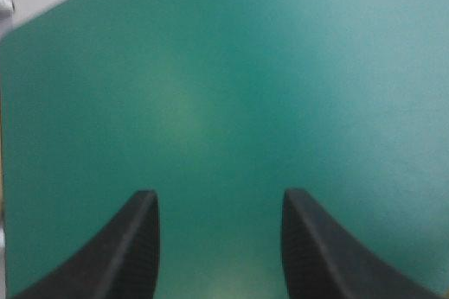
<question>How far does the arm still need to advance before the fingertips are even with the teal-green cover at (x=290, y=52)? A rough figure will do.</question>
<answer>13 inches</answer>
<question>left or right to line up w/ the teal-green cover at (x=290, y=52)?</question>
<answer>right</answer>
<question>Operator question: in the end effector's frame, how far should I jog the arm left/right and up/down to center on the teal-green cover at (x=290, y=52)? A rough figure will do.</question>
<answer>right 3 inches and down 1 inch</answer>
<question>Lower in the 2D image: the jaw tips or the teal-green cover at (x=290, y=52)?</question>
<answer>the jaw tips</answer>
